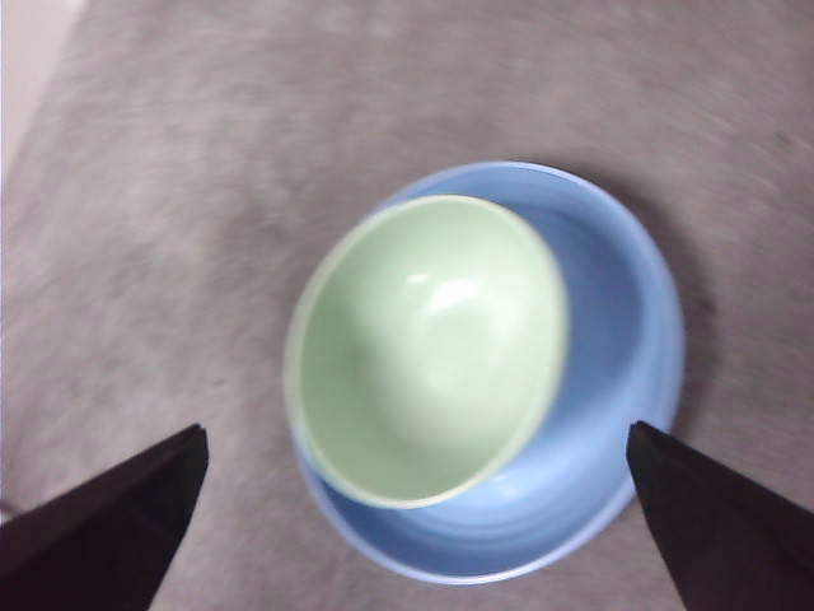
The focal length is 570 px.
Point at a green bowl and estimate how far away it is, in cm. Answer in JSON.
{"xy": [427, 334], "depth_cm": 31.5}
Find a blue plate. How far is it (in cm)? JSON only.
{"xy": [504, 528], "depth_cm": 26.5}
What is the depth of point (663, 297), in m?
0.238
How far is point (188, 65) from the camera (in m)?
0.532
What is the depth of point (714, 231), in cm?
25.5
